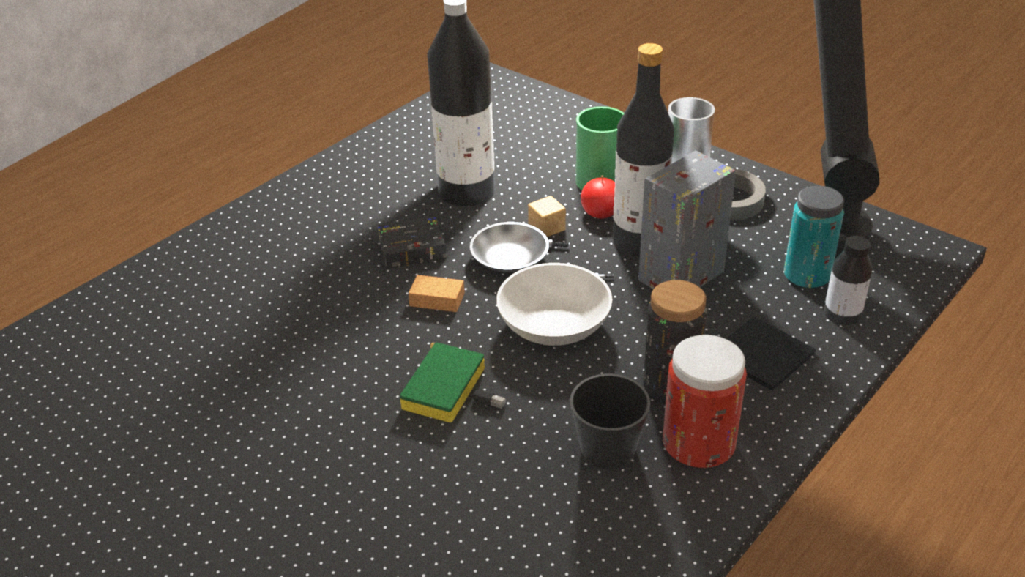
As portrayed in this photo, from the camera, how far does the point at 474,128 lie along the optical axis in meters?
1.560

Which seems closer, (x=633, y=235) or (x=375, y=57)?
(x=633, y=235)

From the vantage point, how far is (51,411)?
1319 mm

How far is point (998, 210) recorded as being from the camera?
294.0 centimetres

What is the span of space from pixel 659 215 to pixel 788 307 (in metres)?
0.217

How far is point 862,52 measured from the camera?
4.467 ft

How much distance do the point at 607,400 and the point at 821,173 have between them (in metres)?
2.069

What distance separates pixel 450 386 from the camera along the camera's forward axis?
1298 millimetres

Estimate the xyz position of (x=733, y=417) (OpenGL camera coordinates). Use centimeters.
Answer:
(24.1, -14.0, -117.7)

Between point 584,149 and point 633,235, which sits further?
point 584,149

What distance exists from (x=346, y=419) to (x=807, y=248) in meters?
0.635

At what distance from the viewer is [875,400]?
239.0 cm

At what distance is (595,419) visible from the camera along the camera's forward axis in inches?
49.45

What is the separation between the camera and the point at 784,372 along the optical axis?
1.327 metres

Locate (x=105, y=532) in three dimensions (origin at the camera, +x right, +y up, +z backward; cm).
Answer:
(-44.1, -26.4, -117.0)

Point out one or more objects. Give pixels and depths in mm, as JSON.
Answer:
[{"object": "box", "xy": [411, 242], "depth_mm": 1527}, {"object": "bottle", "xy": [640, 149], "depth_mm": 1423}]

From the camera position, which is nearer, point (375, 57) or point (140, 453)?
point (140, 453)

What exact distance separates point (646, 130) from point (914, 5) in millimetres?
2981
